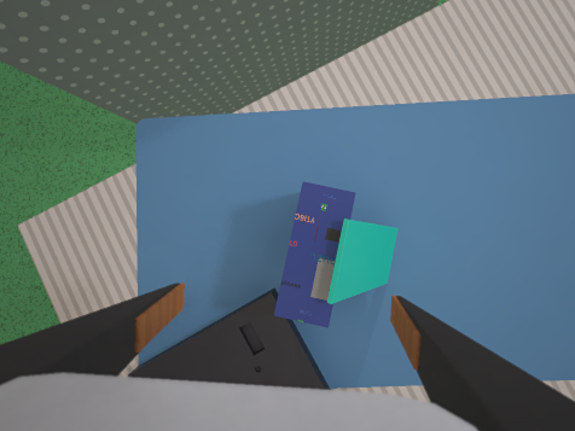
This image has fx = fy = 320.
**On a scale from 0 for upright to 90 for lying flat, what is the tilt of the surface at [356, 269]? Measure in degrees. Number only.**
27

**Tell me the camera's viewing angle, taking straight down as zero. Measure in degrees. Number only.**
6

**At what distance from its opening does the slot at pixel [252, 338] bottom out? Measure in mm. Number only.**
8

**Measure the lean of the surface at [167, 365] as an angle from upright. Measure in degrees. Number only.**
90

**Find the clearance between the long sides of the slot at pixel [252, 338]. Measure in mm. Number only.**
15

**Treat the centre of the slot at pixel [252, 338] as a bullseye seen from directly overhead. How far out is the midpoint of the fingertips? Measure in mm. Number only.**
119

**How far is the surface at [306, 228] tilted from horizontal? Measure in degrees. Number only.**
0

